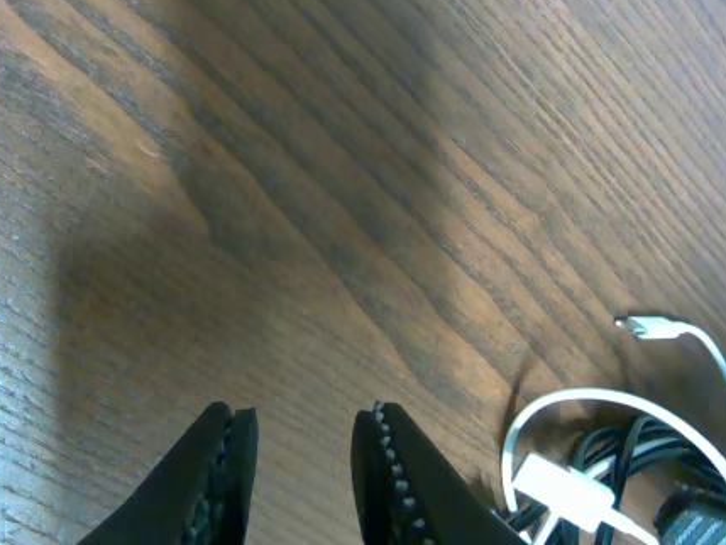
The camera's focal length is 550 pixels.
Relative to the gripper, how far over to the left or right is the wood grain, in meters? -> 0.003 metres to the left.
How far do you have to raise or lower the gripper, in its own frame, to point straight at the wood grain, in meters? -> 0.021 metres up.
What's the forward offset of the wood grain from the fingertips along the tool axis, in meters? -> 0.076 metres.
